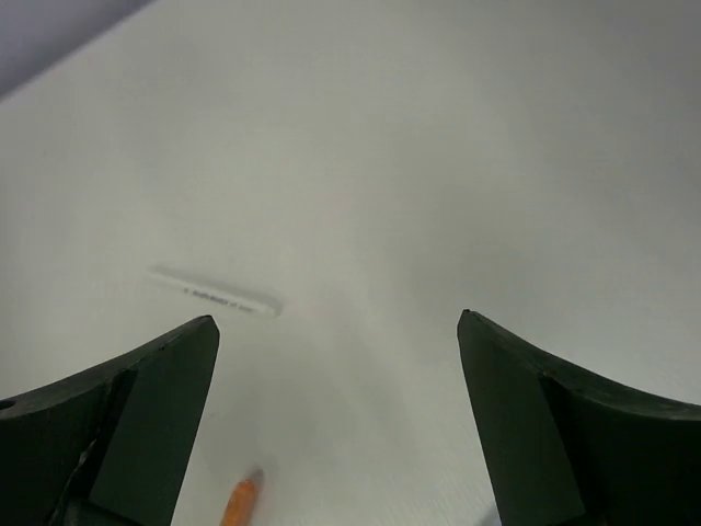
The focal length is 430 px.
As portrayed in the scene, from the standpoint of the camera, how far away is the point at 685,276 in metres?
0.276

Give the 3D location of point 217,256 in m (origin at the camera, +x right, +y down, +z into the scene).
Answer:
(-0.111, -0.007, 0.356)

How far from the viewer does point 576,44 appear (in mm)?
349

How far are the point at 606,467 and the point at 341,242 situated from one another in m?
0.281

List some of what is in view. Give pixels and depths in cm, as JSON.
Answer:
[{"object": "white pen", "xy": [216, 294], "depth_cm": 34.4}]

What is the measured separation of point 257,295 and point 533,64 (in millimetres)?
291

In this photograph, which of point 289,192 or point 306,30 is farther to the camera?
point 306,30

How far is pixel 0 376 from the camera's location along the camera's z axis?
14.34 inches

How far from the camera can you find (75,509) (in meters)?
0.074

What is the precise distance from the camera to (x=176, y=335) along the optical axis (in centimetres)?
11.9

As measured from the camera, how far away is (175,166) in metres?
0.397

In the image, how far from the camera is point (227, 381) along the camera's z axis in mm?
319

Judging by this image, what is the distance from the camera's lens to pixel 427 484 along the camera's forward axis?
0.269 m

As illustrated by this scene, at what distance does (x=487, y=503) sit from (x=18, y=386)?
0.377 meters

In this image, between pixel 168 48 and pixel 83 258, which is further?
pixel 168 48

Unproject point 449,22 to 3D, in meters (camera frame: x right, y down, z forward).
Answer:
(0.087, -0.218, 0.384)

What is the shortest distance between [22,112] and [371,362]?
1.563ft
